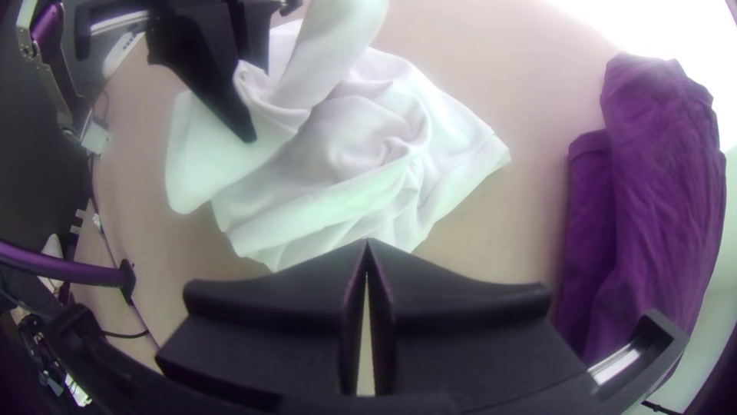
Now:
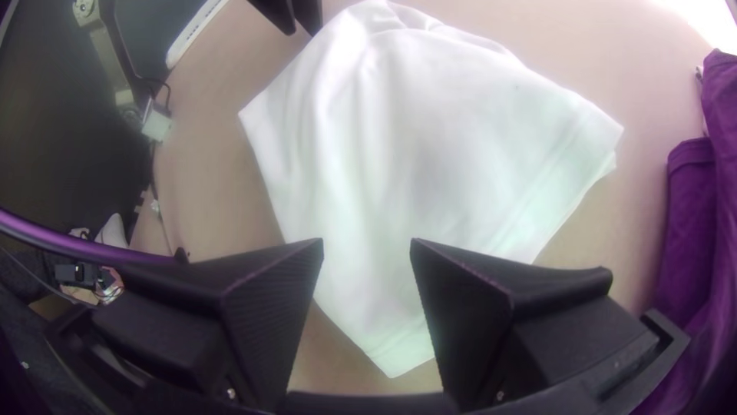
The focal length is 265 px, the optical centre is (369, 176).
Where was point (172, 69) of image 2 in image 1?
[109, 79]
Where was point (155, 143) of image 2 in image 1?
[93, 156]
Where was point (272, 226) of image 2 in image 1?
[209, 229]
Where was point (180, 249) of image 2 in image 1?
[124, 261]
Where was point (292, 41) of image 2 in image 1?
hidden
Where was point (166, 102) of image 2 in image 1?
[104, 114]
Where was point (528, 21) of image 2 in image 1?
[438, 39]
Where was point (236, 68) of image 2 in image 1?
[171, 82]
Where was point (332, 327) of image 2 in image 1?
hidden
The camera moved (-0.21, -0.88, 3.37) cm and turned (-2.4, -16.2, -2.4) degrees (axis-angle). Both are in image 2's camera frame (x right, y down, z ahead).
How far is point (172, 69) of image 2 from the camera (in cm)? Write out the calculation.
In image 1: (109, 79)
Lens distortion: too large to triangulate
Depth by eye ~ 58.4 cm
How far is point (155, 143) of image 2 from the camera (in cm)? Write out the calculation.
In image 1: (93, 156)
Lens distortion: too large to triangulate
Depth by eye ~ 45.8 cm
